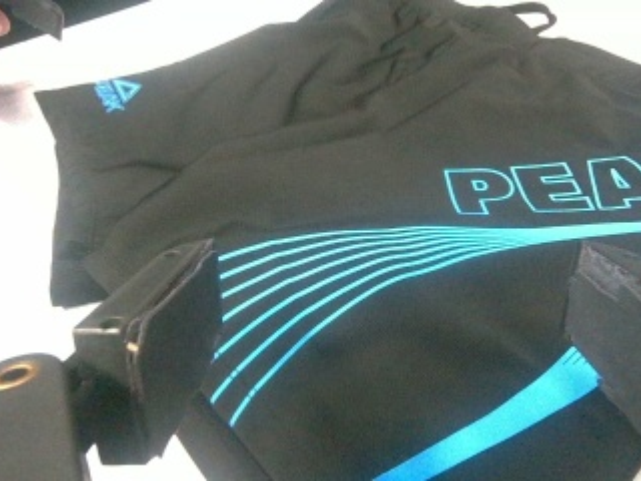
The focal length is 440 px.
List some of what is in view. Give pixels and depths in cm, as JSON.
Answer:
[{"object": "striped fabric", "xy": [483, 231], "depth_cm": 19.5}]

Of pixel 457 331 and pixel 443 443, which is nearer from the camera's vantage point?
pixel 443 443

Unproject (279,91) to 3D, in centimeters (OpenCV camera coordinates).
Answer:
(-2.9, -10.6, 31.1)

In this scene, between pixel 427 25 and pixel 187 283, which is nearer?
pixel 187 283

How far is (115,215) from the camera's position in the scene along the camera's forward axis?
24.6cm

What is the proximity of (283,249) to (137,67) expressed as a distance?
285 mm

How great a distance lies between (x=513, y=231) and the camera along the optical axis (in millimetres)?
193

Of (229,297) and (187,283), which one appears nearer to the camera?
(187,283)

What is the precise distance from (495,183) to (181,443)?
0.18 meters

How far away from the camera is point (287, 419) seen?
5.94 inches

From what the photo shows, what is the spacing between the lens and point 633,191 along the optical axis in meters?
0.20

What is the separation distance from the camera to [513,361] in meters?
0.15

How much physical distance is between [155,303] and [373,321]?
0.11 meters

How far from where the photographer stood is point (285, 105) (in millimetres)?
298

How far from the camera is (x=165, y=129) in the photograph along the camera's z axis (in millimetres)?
299

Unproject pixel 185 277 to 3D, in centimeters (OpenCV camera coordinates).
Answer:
(-2.5, 0.7, 8.2)

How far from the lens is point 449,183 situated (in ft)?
0.72

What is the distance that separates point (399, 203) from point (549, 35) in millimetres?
224
